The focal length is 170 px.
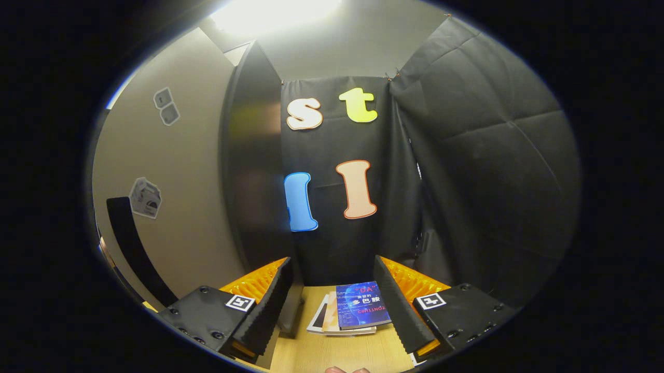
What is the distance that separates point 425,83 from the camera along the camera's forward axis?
0.497 meters

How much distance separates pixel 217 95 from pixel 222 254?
321 mm

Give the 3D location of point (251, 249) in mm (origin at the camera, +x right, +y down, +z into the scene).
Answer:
(-159, 130, 279)

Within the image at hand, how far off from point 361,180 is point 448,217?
17.34 inches

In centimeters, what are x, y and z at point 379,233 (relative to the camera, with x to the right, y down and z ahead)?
(23.3, 24.7, 79.1)

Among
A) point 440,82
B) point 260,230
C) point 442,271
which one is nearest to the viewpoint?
point 260,230

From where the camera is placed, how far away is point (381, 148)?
789mm

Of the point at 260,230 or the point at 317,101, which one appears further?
the point at 317,101

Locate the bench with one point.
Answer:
(332, 355)

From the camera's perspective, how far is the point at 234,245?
0.245 meters

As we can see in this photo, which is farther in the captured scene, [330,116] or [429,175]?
[330,116]

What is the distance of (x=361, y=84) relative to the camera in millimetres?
797

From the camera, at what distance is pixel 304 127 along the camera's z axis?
757mm

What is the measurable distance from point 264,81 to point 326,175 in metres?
0.527

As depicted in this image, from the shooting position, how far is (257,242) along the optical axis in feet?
1.012

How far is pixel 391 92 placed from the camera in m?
0.784

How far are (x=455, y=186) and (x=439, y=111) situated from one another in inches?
12.91

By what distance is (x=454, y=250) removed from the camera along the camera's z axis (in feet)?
1.658
